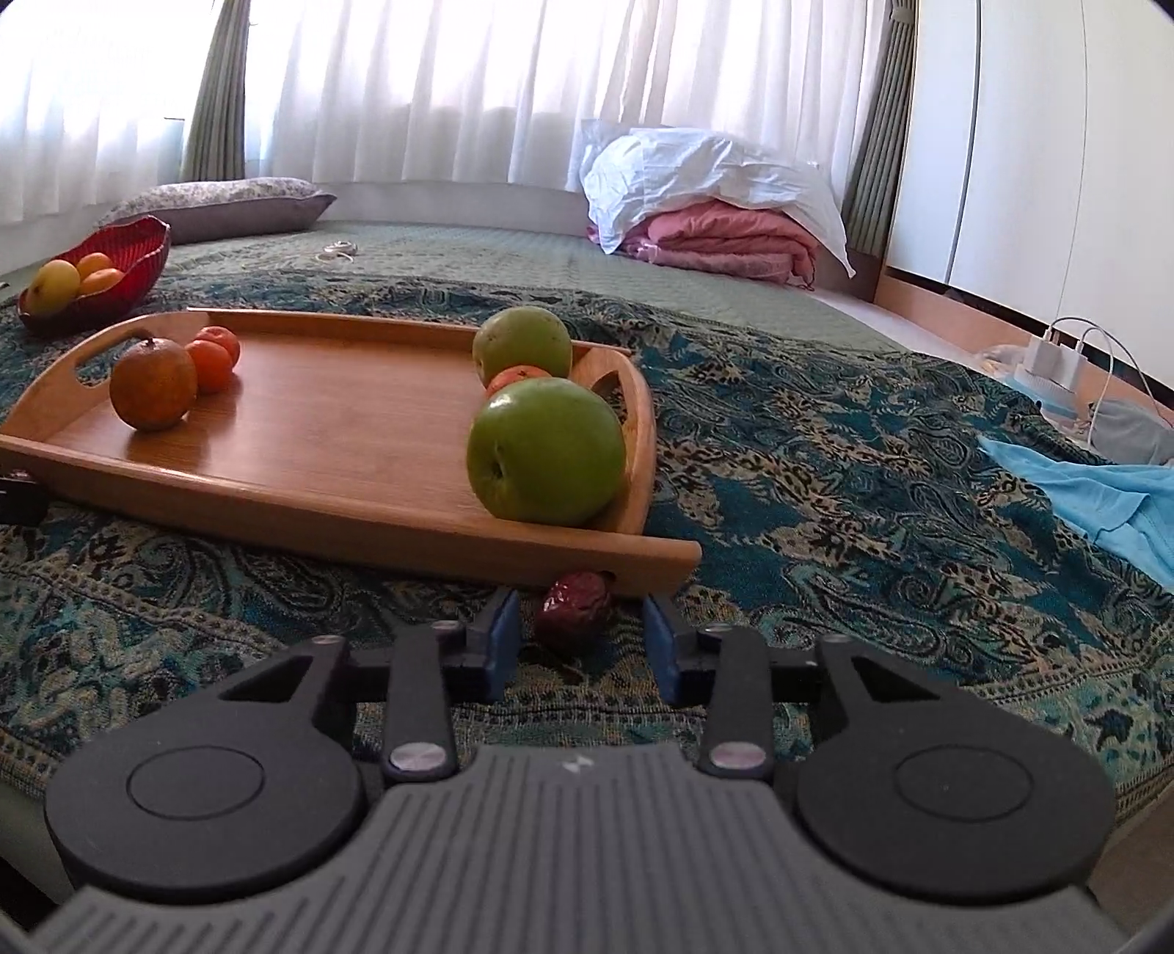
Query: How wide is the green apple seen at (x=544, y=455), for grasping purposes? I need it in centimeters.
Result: Somewhere near 5.7 cm.
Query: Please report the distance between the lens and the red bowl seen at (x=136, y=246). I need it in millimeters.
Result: About 476 mm from the camera.
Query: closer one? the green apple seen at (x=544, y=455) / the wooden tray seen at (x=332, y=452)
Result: The green apple is nearer the lens.
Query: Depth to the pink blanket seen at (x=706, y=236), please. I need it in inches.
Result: Its depth is about 49.9 in.
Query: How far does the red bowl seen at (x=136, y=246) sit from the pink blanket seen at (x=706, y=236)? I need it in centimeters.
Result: I get 121.9 cm.
